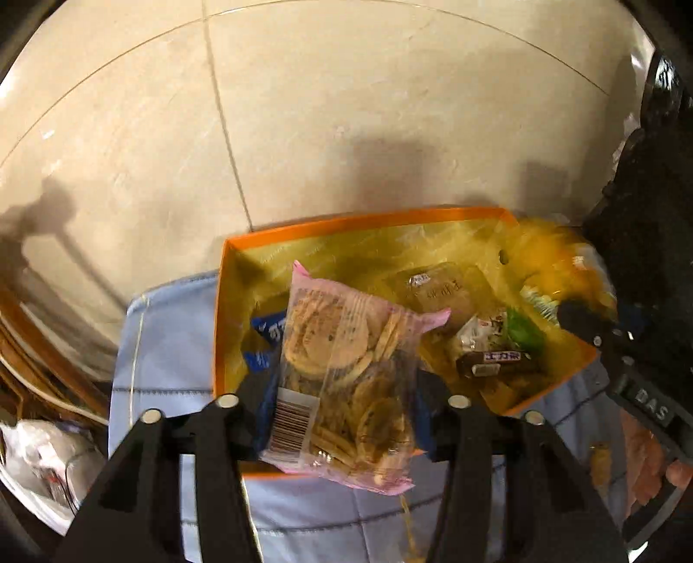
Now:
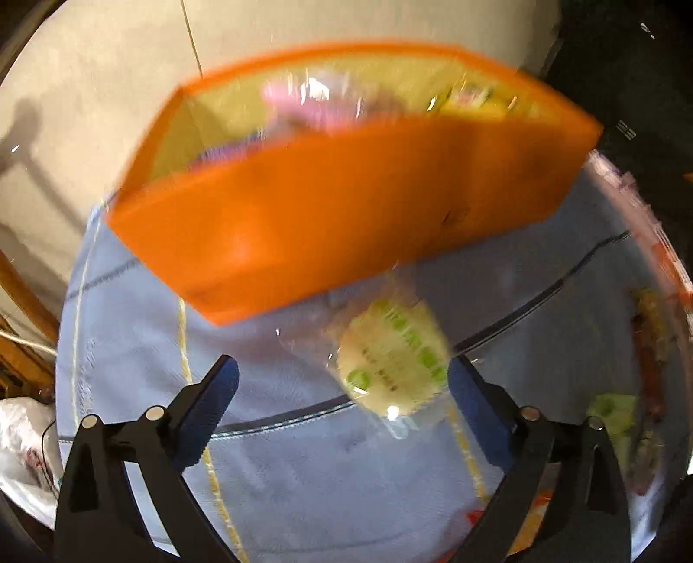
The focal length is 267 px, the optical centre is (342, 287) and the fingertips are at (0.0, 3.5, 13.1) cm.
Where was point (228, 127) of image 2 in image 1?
[273, 278]
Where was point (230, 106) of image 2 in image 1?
[274, 262]
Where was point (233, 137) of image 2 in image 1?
[275, 285]
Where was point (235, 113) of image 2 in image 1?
[279, 268]
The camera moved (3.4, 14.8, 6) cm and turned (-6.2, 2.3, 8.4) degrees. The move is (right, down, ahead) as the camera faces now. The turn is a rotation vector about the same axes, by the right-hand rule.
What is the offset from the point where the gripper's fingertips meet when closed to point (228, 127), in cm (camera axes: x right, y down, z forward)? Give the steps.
Match in image 1: (273, 278)
Lens distortion: too large to triangulate
Depth: about 23.5 cm
Right of the camera: about -12.5 cm
Down from the camera: about -17.6 cm
From the fingertips = (right, down, depth) - fingertips = (-12.5, -17.6, 23.5) - (0.0, 3.5, 13.1) = (-12.5, -21.1, 10.4) cm
If I closed now, would that point be between the fingertips? no
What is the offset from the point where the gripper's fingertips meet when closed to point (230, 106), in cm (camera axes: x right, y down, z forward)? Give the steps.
Match in image 1: (274, 262)
Lens distortion: too large to triangulate
Depth: about 21.7 cm
Right of the camera: about -11.9 cm
Down from the camera: about -19.2 cm
From the fingertips = (right, down, depth) - fingertips = (-11.9, -19.2, 21.7) - (0.0, 3.5, 13.1) = (-11.9, -22.7, 8.6) cm
If I closed now, would that point be between the fingertips? no
